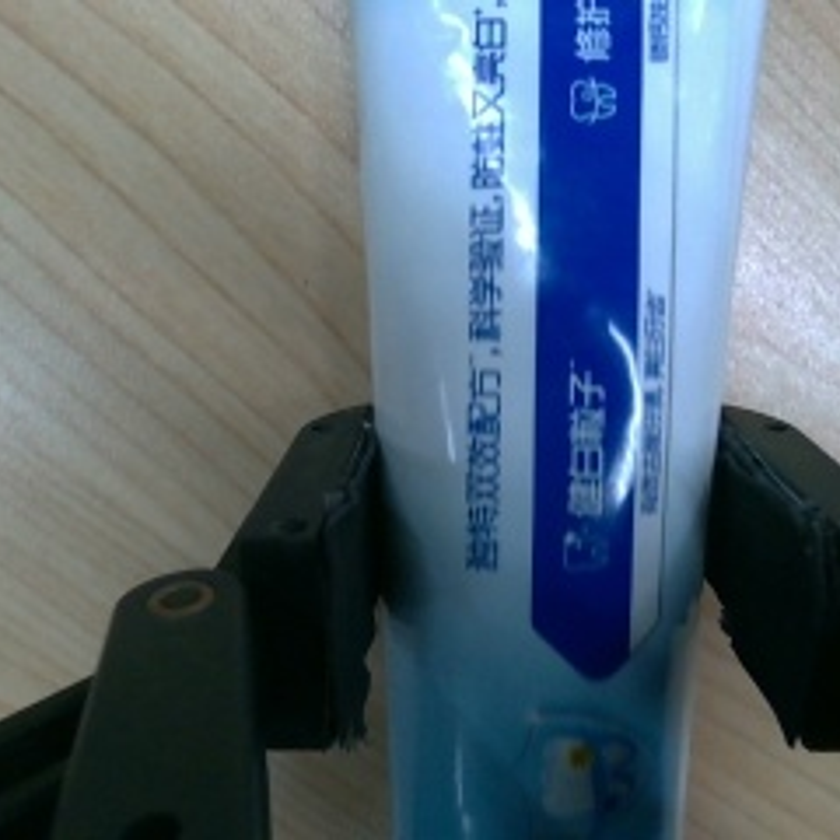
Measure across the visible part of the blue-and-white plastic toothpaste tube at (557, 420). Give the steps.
Actual size: about 3.4 cm
Opposite edges: (376, 420), (715, 420)
Size in the image = 715 - 376 = 339 px
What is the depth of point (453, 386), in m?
0.072
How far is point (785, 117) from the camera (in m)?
0.102
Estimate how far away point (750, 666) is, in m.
0.080
